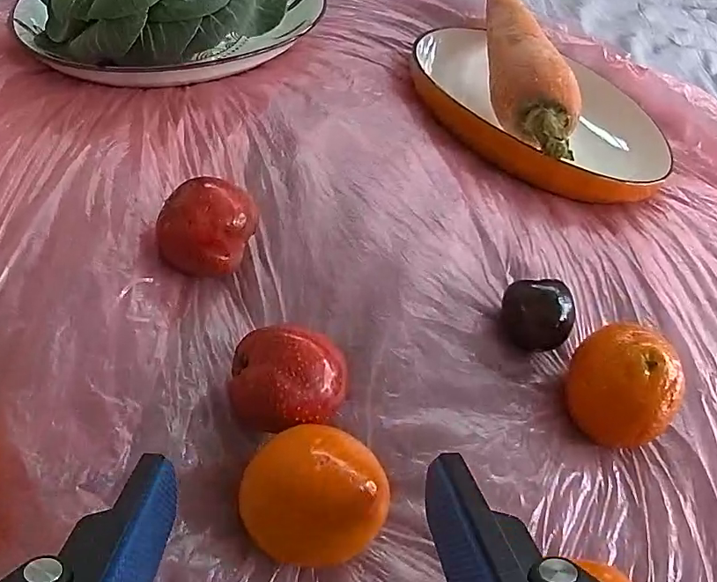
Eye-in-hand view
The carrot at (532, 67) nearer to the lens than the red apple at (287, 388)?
no

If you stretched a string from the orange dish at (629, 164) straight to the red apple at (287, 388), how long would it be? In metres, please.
I get 0.251 metres.

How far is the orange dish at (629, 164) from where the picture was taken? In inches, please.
The depth is 11.2 inches.

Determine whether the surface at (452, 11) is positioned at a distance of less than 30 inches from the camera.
yes

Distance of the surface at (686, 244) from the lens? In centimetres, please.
25.8 centimetres from the camera.

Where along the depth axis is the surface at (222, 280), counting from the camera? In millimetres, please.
Around 174 millimetres.

